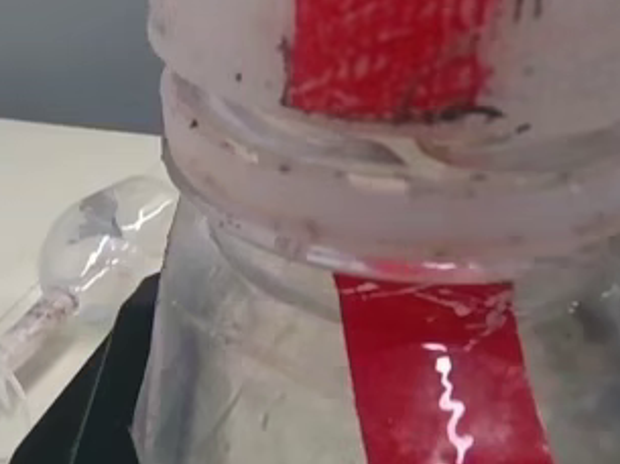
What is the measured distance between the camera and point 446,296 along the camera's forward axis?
0.197 ft

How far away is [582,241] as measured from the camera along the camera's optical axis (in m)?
0.060

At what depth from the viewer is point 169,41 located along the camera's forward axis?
0.061m

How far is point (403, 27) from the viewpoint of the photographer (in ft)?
0.183

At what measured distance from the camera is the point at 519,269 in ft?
0.198

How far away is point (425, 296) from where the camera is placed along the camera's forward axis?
6.0cm

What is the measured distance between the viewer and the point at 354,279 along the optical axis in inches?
2.39

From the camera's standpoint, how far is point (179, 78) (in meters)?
0.061

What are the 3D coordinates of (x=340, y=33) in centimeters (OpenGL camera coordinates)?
(0.2, 1.4, -5.6)

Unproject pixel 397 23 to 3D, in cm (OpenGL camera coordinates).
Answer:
(0.6, 1.5, -5.6)

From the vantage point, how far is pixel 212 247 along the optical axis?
6.6cm
